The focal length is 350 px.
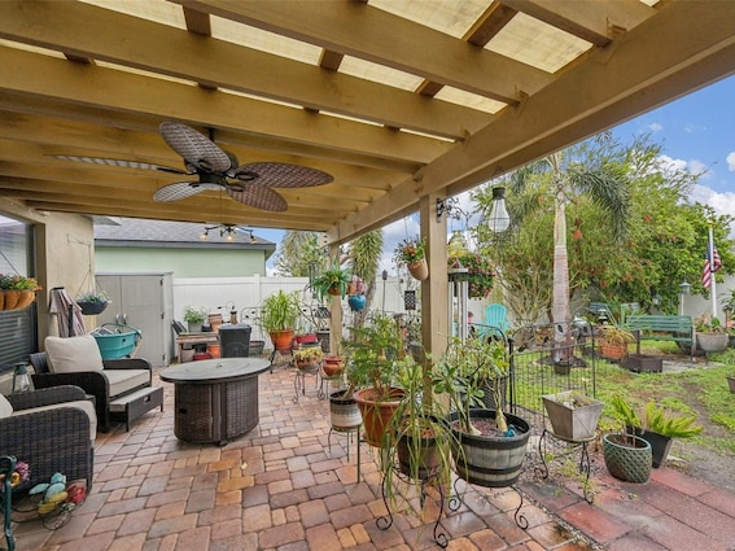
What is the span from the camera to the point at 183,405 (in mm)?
3146

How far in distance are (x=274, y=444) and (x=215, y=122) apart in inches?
105

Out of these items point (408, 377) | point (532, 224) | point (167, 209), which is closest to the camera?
point (408, 377)

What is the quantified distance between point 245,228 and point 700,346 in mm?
8212

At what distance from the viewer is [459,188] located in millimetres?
2751

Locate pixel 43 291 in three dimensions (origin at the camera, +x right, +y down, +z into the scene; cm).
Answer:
(-390, 19, 439)

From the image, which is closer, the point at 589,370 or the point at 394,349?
the point at 394,349

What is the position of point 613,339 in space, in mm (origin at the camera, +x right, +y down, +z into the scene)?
(4135, 1065, 5664)

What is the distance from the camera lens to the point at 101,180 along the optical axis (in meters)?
3.22

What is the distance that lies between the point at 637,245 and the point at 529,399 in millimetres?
6051

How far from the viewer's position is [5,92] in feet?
6.12

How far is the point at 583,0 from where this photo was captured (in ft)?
4.20

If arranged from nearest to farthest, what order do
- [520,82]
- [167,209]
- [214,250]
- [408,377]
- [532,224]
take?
[520,82], [408,377], [167,209], [532,224], [214,250]

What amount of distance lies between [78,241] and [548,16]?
6479 mm

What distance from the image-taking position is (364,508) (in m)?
2.22

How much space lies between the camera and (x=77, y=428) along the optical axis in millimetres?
2380

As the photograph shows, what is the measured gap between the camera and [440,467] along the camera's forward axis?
1.91 m

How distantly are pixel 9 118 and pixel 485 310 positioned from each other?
293 inches

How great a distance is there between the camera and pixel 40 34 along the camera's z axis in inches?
53.9

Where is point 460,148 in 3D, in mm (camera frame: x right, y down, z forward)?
(650, -879, 2387)

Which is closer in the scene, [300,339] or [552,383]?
[552,383]

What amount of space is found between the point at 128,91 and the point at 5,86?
477mm
